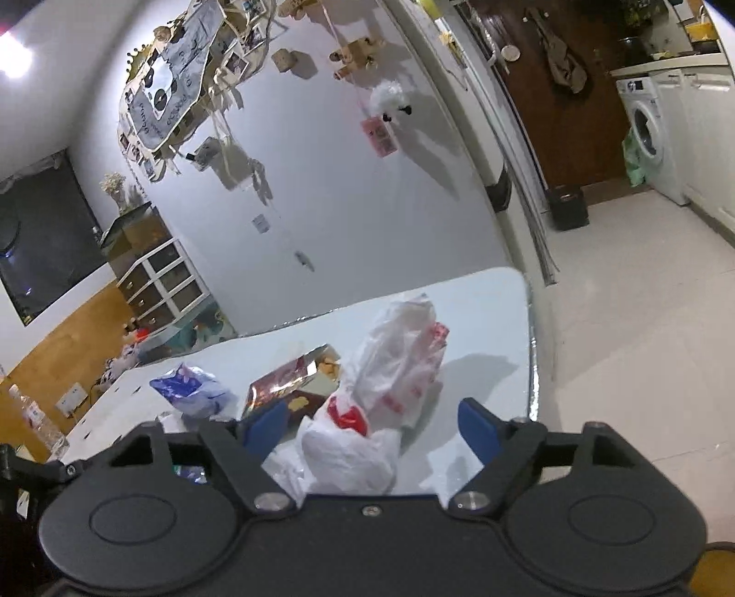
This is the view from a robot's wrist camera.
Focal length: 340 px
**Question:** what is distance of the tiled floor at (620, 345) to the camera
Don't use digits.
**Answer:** One hundred two centimetres.

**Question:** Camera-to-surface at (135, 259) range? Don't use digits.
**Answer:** One hundred ten centimetres.

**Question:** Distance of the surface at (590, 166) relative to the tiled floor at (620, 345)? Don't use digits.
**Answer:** One hundred ninety-eight centimetres.

